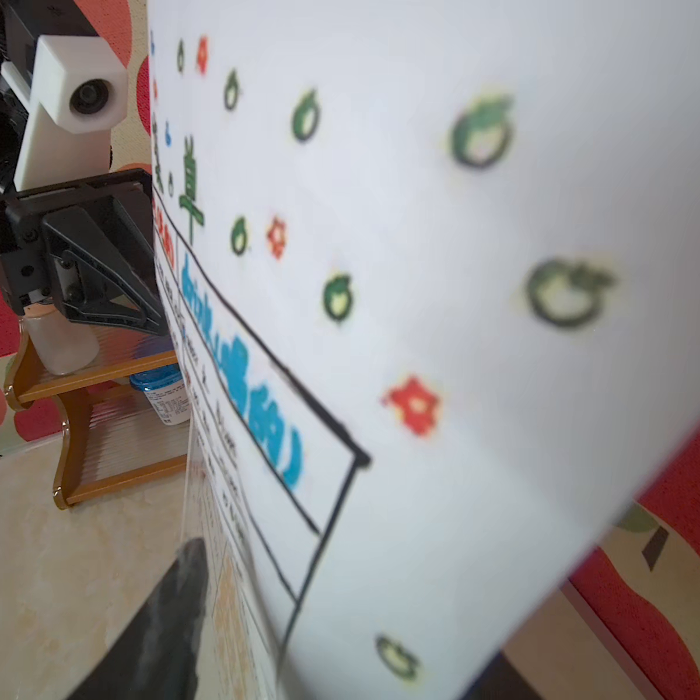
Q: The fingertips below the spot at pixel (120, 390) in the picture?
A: Yes
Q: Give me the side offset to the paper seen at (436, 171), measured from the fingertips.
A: Right 0.6 inches
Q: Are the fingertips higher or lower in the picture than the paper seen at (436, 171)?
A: Lower
